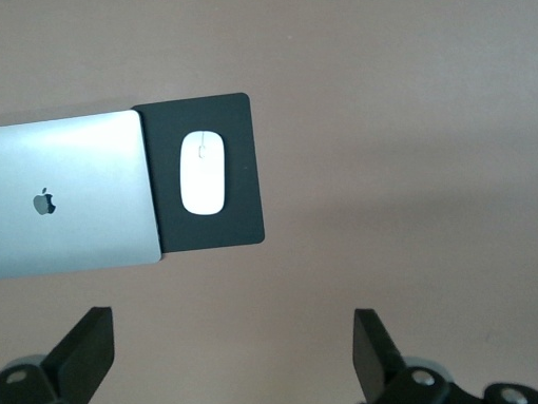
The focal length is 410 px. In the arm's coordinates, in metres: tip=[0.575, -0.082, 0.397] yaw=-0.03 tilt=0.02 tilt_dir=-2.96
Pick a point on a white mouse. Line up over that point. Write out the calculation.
White mouse: pixel (200, 172)
Going straight down, the gripper lands at: (257, 193)
Gap right in the image ≈ -0.073 m
Gap up in the image ≈ 0.033 m
Image right, in the arm's axes = (cos(yaw), sin(yaw)) = (cos(-0.03), sin(-0.03)) = (1.000, -0.030)
Image up, in the arm's axes = (-sin(yaw), cos(yaw)) = (0.030, 1.000)
Move = gap right · image right + gap up · image up = -0.073 · (1.000, -0.030) + 0.033 · (0.030, 1.000) = (-0.072, 0.035) m
Target = tip + move = (0.575, -0.082) + (-0.072, 0.035) = (0.503, -0.047) m
Distance to move = √((-0.072)² + 0.035²) = 0.080 m
Lined up before the move (within 0.02 m)? 0.080 ≥ 0.02, so no
